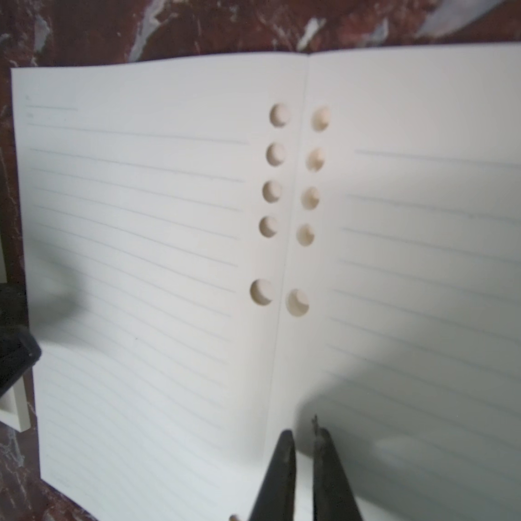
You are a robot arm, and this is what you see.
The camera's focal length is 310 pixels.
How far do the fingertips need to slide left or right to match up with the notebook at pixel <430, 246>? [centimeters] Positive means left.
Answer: -3.1
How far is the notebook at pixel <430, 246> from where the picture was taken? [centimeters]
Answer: 7.6
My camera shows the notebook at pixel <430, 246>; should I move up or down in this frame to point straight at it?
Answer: up
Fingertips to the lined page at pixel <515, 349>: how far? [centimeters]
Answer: 6.4
